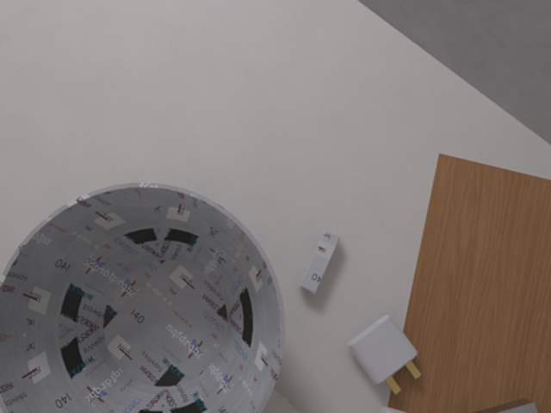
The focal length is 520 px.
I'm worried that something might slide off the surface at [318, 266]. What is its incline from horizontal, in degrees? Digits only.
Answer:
0
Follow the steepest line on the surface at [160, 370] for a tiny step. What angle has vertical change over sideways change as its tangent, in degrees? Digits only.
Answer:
0
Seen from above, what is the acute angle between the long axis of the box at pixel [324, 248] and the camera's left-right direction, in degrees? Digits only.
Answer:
65
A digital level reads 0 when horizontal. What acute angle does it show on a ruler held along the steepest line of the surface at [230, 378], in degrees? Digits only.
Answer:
59
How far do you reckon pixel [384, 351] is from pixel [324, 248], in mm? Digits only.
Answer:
102
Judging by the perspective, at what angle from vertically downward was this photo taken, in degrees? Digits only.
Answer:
10
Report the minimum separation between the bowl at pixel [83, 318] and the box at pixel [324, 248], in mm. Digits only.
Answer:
49
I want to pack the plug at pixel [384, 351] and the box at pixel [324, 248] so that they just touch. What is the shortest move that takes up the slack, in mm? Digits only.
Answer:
52
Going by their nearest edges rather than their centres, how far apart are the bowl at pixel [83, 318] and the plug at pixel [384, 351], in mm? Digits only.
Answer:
84
